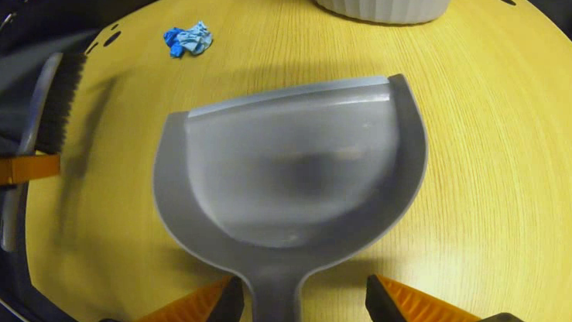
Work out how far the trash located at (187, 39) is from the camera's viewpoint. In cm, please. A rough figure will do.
23
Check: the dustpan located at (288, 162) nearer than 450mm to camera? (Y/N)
Y
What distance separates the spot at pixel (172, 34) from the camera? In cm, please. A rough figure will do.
24
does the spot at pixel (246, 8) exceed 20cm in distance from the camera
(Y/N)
Y
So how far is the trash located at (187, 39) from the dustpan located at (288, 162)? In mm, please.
202
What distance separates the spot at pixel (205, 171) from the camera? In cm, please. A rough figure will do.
19
